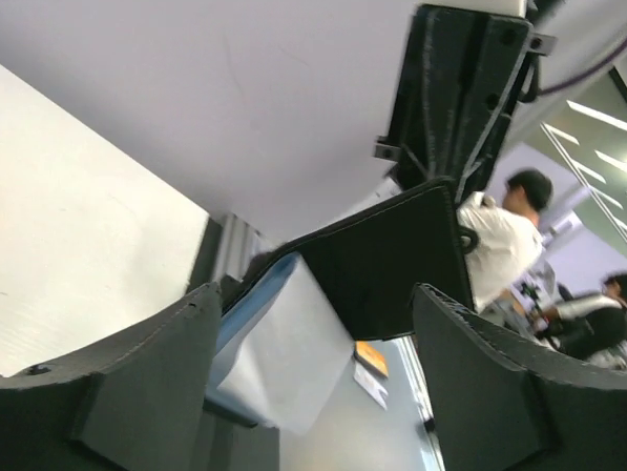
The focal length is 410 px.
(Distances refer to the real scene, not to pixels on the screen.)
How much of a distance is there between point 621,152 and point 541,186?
8.504 feet

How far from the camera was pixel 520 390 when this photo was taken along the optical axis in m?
0.068

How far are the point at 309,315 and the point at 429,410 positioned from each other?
2.597 feet

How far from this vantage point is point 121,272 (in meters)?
0.515

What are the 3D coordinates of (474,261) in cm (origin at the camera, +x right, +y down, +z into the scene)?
(74.6, 12.0, 189.8)

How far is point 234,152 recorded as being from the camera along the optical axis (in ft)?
2.574

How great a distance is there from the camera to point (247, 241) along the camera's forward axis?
814 mm

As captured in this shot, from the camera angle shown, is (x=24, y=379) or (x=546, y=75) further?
(x=546, y=75)

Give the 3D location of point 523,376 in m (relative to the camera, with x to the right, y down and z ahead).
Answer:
(0.035, 0.024, 0.068)

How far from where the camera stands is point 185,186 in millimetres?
806

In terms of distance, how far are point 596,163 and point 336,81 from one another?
4122mm

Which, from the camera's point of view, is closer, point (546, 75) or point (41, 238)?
point (41, 238)

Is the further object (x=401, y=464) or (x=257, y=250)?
(x=257, y=250)

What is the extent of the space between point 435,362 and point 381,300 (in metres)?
0.079

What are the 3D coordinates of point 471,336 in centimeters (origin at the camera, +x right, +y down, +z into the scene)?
(3.6, 2.3, 9.2)

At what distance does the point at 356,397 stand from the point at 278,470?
0.262 meters

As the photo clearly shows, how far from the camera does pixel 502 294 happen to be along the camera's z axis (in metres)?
2.905

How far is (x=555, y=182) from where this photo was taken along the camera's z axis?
2.891 meters

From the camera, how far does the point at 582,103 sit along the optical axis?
12.139 feet

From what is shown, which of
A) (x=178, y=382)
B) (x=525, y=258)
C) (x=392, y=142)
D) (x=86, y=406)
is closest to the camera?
(x=86, y=406)

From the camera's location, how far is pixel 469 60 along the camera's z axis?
0.222 m

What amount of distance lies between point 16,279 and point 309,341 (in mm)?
354

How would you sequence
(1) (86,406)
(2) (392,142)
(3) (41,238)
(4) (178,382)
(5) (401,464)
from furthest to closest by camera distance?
(5) (401,464), (3) (41,238), (2) (392,142), (4) (178,382), (1) (86,406)
